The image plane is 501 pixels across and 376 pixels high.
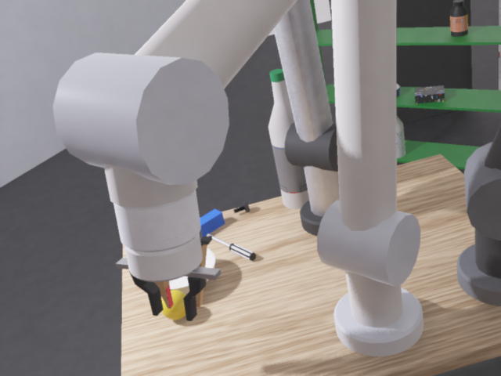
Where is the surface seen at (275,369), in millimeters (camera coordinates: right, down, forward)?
(38, 277, 926)

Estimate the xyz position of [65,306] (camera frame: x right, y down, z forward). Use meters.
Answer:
(-0.767, 0.492, 2.513)

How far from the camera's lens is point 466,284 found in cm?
97.3

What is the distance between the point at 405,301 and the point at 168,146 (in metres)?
0.597

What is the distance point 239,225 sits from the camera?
1.306 metres

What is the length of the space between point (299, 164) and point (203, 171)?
674 mm

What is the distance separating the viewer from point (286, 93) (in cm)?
122.0

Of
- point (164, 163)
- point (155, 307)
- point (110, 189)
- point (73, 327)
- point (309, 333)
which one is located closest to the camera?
point (164, 163)

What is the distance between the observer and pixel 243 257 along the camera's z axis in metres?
1.189

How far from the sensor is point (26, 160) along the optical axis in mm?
3850

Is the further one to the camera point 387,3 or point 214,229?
point 214,229

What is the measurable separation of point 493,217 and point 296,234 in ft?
1.447

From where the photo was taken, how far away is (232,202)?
300.0cm

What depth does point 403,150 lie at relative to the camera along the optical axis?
2152mm

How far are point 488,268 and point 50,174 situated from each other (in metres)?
3.234

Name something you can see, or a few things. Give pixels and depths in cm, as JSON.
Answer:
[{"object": "bottle", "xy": [278, 131], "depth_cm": 123.6}, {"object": "block", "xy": [211, 222], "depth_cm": 129.8}]

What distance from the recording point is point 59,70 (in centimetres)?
396.5

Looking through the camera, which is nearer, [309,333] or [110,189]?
[110,189]
